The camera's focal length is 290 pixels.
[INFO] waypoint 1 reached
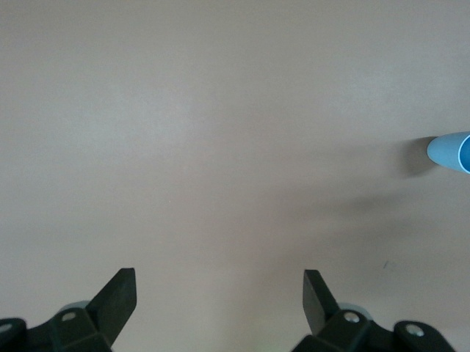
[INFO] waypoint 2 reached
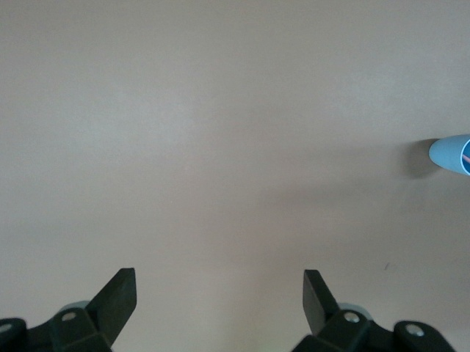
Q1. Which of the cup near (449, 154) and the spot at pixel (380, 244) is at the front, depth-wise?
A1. The cup near (449, 154).

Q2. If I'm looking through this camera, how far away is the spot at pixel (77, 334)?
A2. Approx. 94 mm.

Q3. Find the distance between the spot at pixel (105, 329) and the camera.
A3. Approx. 119 mm.

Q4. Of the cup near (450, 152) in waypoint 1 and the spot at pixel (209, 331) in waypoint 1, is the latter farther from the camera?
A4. Yep.

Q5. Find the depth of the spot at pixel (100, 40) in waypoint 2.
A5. Approx. 560 mm.

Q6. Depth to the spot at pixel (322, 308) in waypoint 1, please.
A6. Approx. 116 mm.

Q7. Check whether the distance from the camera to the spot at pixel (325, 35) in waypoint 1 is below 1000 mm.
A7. Yep.

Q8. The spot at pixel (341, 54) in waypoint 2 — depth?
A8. Approx. 559 mm.

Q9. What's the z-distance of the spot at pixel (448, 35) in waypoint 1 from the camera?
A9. Approx. 552 mm.

